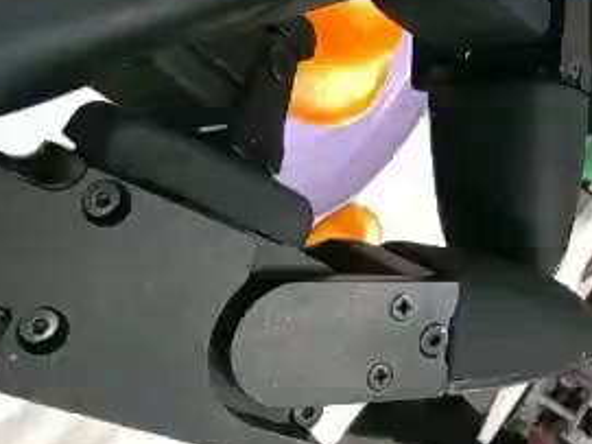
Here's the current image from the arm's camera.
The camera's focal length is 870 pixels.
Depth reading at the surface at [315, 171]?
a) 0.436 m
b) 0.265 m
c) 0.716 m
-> a
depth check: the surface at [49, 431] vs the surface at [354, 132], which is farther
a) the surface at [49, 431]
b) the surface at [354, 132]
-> b
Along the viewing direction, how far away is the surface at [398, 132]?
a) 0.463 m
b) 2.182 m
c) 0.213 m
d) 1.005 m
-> a
